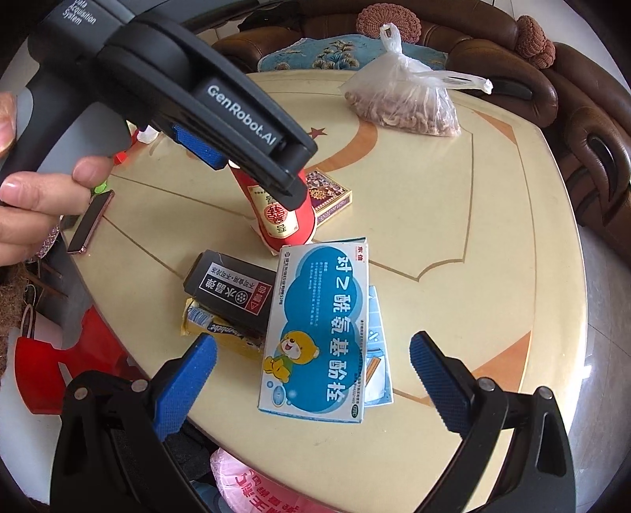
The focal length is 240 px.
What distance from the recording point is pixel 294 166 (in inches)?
2.91

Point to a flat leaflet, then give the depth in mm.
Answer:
[379,375], 139 mm

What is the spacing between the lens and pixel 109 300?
255 mm

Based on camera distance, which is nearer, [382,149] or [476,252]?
[476,252]

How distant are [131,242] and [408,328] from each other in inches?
15.36

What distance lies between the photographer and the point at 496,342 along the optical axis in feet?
0.549

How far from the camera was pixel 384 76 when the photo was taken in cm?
27.9

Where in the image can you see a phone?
(91,223)

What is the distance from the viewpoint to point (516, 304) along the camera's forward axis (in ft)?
0.585

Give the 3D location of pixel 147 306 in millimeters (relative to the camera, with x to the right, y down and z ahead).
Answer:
(-198, 48, 239)

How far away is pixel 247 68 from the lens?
3.311 feet

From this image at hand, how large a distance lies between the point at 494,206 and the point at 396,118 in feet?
0.676

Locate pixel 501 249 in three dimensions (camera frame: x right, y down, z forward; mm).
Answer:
(208, -19, 208)

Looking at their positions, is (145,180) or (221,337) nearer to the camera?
(221,337)

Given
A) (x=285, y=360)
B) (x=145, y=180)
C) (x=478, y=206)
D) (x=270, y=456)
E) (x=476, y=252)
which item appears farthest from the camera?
(x=145, y=180)

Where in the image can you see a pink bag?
[252, 485]

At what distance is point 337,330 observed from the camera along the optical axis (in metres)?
0.134

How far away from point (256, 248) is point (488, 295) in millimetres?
245

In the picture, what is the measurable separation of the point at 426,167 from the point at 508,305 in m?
0.201

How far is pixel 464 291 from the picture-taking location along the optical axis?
0.644ft
